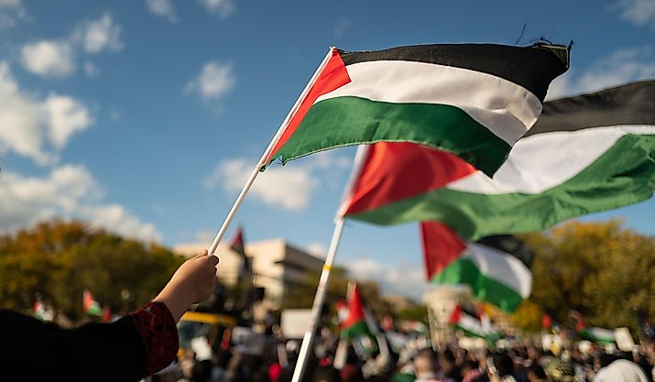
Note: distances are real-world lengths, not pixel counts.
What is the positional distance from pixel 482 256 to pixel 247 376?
523 centimetres

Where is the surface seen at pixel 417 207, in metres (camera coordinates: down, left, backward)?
(0.25, -1.34, -7.71)

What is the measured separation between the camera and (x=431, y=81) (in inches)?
144

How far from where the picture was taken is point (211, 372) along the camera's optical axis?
25.1 feet

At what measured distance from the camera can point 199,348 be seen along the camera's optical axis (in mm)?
11969

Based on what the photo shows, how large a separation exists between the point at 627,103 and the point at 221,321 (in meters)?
14.2

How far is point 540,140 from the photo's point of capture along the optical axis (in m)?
5.74

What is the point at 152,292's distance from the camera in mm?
50000

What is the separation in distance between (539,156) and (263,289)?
443 inches

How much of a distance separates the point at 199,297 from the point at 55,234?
6470 centimetres

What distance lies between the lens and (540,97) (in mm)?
3516

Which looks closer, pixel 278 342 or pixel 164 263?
pixel 278 342

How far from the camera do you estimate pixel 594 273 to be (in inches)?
1638

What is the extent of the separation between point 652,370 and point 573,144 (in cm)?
650

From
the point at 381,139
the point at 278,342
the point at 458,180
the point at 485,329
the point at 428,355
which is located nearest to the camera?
the point at 381,139

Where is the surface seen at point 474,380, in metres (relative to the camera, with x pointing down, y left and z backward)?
(2.80, -2.17, -7.61)

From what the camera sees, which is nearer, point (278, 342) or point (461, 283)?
point (461, 283)

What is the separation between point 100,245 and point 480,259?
5433cm

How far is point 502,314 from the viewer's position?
61.1m

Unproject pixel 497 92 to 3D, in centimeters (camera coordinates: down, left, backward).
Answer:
(-67, -116, -352)

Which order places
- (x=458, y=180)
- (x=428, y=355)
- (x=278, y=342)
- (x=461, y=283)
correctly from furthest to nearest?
(x=278, y=342)
(x=461, y=283)
(x=458, y=180)
(x=428, y=355)

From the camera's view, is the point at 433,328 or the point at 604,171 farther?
the point at 433,328

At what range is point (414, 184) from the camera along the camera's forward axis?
285 inches
